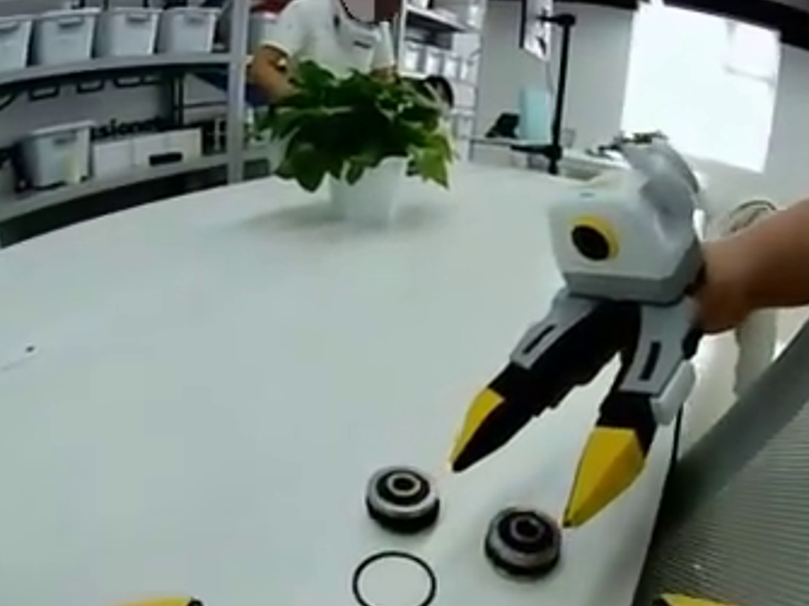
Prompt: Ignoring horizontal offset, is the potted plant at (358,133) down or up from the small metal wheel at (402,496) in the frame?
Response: up

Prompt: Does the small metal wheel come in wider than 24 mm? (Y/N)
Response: Y.

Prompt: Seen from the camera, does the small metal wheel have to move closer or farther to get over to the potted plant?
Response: farther

